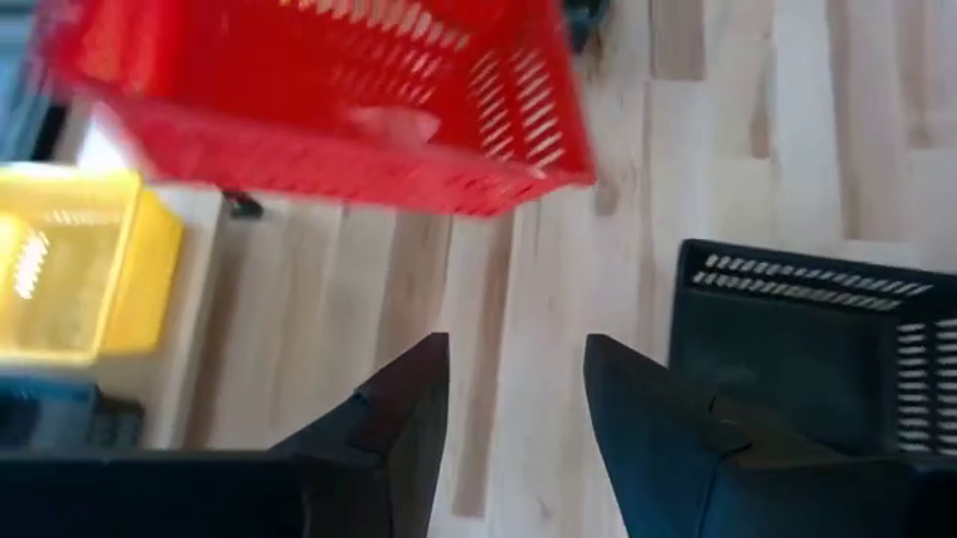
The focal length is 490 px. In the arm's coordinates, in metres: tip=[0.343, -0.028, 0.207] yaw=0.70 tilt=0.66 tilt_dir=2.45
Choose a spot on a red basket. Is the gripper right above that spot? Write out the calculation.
Red basket: at (459, 82)
Going straight down, the gripper lands at: (543, 400)
Gap right in the image ~ -0.040 m
Gap up in the image ~ 0.173 m
Image right, in the arm's axes = (cos(yaw), sin(yaw)) = (cos(0.70), sin(0.70)) = (0.765, 0.644)
Image up, in the arm's axes = (-sin(yaw), cos(yaw)) = (-0.644, 0.765)
Move = gap right * image right + gap up * image up = -0.040 * (0.765, 0.644) + 0.173 * (-0.644, 0.765) = (-0.142, 0.107) m
Goal = tip + move = (0.343, -0.028) + (-0.142, 0.107) = (0.201, 0.079) m
Length of the move = sqrt((-0.142)**2 + 0.107**2) = 0.178 m
Lined up (within 0.02 m)? 0.178 >= 0.02, so no
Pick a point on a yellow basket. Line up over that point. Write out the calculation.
Yellow basket: at (91, 232)
Going straight down, the gripper lands at: (543, 400)
Gap right in the image ~ -0.317 m
Gap up in the image ~ 0.115 m
Image right, in the arm's axes = (cos(yaw), sin(yaw)) = (cos(0.70), sin(0.70)) = (0.765, 0.644)
Image up, in the arm's axes = (-sin(yaw), cos(yaw)) = (-0.644, 0.765)
Move = gap right * image right + gap up * image up = -0.317 * (0.765, 0.644) + 0.115 * (-0.644, 0.765) = (-0.317, -0.116) m
Goal = tip + move = (0.343, -0.028) + (-0.317, -0.116) = (0.026, -0.144) m
Length of the move = sqrt((-0.317)**2 + (-0.116)**2) = 0.338 m
Lined up before the move (within 0.02 m)? 0.338 >= 0.02, so no
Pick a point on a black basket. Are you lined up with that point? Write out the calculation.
Black basket: at (812, 335)
Going straight down, the gripper lands at: (543, 400)
Gap right in the image ~ 0.169 m
Gap up in the image ~ 0.039 m
Image right, in the arm's axes = (cos(yaw), sin(yaw)) = (cos(0.70), sin(0.70)) = (0.765, 0.644)
Image up, in the arm's axes = (-sin(yaw), cos(yaw)) = (-0.644, 0.765)
Move = gap right * image right + gap up * image up = 0.169 * (0.765, 0.644) + 0.039 * (-0.644, 0.765) = (0.104, 0.139) m
Goal = tip + move = (0.343, -0.028) + (0.104, 0.139) = (0.447, 0.111) m
Length of the move = sqrt(0.104**2 + 0.139**2) = 0.174 m
Lined up (within 0.02 m)? 0.174 >= 0.02, so no
